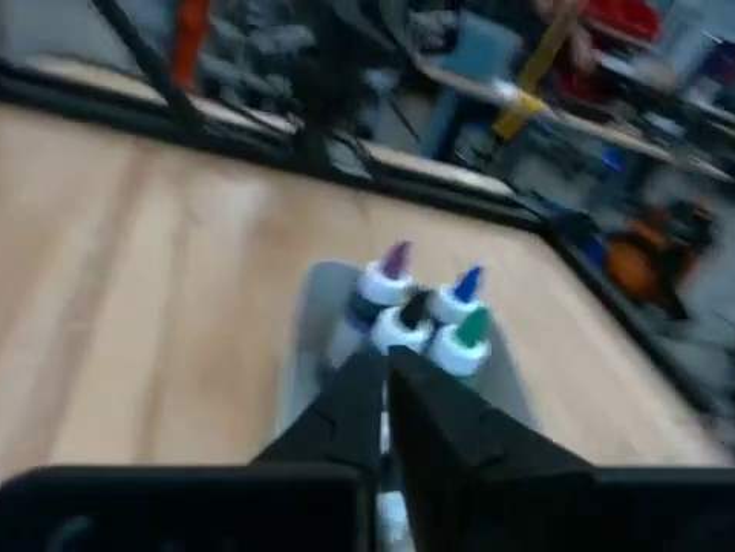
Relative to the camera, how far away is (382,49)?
351mm

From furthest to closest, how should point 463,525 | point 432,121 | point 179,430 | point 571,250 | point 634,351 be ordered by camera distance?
1. point 432,121
2. point 571,250
3. point 634,351
4. point 179,430
5. point 463,525

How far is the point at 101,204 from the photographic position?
1.378 ft

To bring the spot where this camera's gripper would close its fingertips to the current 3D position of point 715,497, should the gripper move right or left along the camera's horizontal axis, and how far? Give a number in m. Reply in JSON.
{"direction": "right", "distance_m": 0.022}

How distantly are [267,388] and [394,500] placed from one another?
0.362ft

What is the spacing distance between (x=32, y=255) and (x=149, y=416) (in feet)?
0.54

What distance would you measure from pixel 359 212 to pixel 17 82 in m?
0.40

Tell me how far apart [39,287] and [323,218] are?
0.29 meters

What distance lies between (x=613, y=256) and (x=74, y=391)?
114.80 inches

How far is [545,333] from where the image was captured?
521 millimetres

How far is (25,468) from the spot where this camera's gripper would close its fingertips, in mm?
221

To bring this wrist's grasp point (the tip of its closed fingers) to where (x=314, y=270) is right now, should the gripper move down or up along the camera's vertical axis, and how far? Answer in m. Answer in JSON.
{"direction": "up", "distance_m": 0.022}

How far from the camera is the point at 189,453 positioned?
0.27 m

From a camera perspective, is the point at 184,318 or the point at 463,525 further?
the point at 184,318

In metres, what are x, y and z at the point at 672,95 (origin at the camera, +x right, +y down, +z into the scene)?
(2.212, -1.308, 3.750)

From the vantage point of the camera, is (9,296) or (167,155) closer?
(9,296)

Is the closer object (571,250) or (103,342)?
(103,342)

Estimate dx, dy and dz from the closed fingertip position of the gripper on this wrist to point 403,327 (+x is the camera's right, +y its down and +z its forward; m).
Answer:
(0.015, 0.008, 0.159)

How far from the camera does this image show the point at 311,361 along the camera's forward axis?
0.35 m

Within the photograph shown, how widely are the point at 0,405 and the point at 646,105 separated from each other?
14.240 feet

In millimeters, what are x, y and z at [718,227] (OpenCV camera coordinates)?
(1848, -254, 2735)

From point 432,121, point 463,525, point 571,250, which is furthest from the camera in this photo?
point 432,121

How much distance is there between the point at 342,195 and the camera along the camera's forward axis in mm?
612

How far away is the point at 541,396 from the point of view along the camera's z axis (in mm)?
433

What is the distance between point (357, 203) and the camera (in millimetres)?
611

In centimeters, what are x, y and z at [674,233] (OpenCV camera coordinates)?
(158.5, -21.8, 267.5)

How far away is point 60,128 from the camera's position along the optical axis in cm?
49.9
